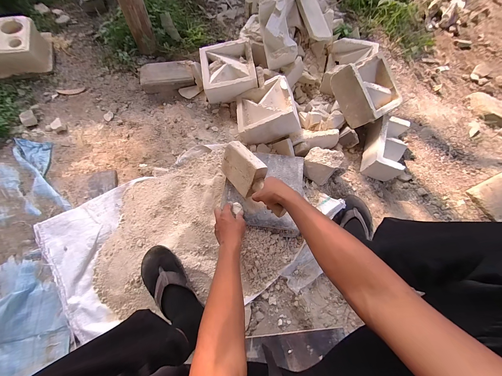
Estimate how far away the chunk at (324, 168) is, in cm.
72.1
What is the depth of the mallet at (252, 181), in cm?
59.5
